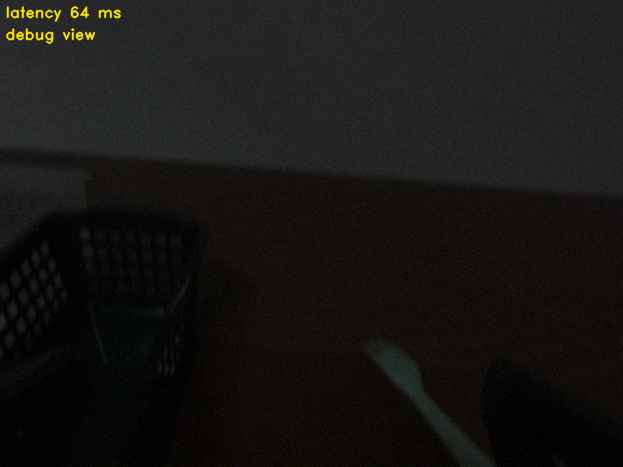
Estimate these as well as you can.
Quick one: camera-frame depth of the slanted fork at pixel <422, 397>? The depth is 11.6 inches.
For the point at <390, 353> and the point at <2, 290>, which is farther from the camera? The point at <390, 353> is further.
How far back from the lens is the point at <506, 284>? Maybe 16.5 inches.
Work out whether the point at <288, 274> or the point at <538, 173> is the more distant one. Farther: the point at <538, 173>
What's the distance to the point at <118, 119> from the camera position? Maybe 22.4 inches.
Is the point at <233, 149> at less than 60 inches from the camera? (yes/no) Yes
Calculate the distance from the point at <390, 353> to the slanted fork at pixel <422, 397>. My estimate is 1.6 inches.
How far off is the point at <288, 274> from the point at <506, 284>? My estimate is 8.3 inches.
